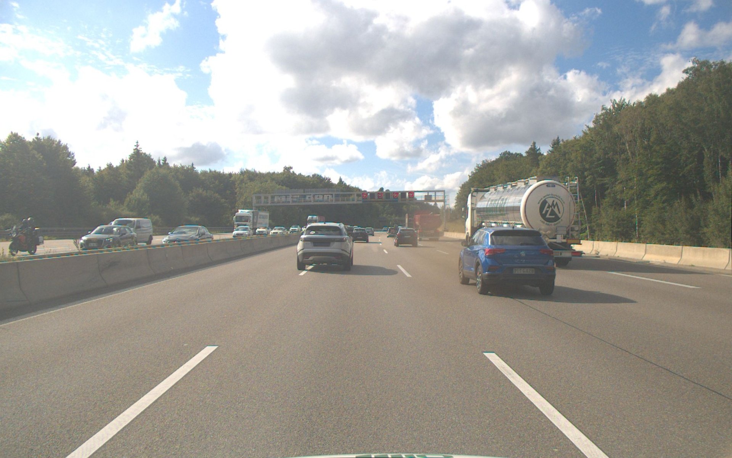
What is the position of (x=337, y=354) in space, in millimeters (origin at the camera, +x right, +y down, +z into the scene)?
(-414, 1501, 7499)

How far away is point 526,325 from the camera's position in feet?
31.6

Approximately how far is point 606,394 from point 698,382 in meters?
1.19

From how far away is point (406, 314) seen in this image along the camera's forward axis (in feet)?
36.9

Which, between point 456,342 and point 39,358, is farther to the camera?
point 456,342

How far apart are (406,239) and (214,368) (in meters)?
42.7

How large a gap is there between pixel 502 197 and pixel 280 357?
939 inches

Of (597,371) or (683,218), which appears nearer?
(597,371)

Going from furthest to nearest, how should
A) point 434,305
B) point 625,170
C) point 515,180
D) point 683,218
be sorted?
point 625,170 → point 683,218 → point 515,180 → point 434,305

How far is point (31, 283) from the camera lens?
11.9 meters

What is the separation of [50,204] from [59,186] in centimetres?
288

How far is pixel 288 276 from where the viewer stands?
18.9 m

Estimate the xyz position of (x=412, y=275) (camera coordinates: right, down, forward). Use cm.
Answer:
(130, 153, 1977)

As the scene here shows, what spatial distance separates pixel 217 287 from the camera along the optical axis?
50.1 feet

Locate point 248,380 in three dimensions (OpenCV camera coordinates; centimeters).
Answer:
(-122, 147, 612)

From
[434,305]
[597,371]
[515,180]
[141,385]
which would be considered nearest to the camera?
[141,385]

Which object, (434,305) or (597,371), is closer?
(597,371)

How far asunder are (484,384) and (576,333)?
3.55 m

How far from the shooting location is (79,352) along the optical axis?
744 centimetres

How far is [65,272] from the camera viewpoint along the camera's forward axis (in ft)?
43.6

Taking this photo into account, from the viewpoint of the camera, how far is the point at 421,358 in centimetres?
723

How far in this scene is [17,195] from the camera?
65224 mm

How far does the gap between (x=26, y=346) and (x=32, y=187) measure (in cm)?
6743
